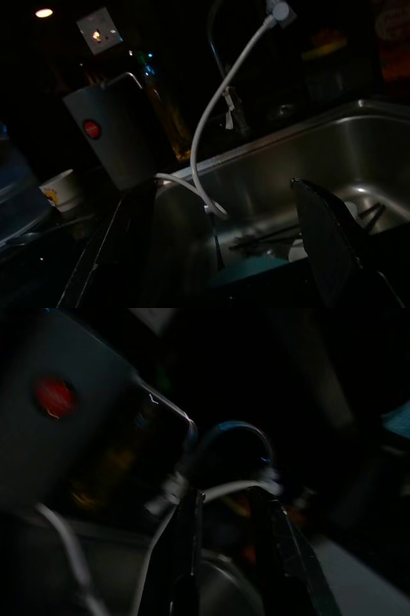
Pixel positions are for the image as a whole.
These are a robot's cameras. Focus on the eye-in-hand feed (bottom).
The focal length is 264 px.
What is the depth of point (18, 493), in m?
0.339
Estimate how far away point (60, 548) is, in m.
0.405
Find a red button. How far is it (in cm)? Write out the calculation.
Pixel: (54, 398)
Opposite edges: (43, 407), (67, 386)
Size in the image = √((67 - 43)² + (407 - 386)²) = 32 px
Actual size ≈ 3.5 cm
Distance = focal length · actual size / size in the image = 264 · 3.5 / 32 = 28.9 cm
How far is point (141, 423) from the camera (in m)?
0.460
